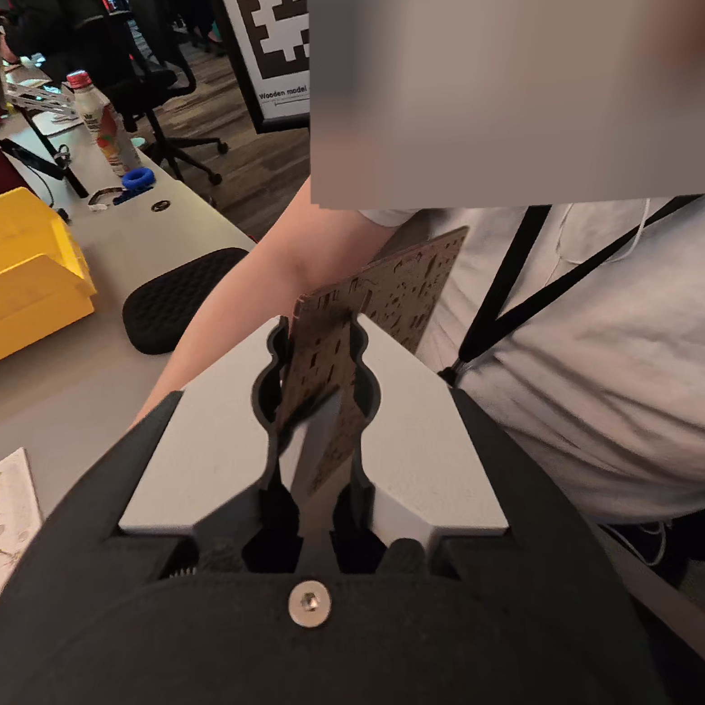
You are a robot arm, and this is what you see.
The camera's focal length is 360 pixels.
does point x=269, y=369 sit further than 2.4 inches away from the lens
yes
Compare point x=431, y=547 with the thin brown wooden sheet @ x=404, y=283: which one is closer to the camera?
point x=431, y=547
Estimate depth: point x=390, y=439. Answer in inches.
3.2
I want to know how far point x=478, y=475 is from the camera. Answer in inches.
2.9
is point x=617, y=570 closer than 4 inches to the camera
no
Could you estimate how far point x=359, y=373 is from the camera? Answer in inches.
4.1
